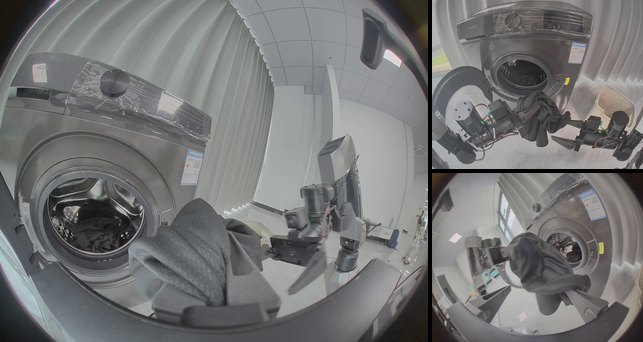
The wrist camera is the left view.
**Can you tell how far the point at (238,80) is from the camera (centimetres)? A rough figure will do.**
108 centimetres or so.

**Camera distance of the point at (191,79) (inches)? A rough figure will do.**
Roughly 29 inches.

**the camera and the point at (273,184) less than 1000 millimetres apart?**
no

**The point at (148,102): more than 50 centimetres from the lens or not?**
no

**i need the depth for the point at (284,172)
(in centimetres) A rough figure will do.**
About 220 centimetres from the camera.

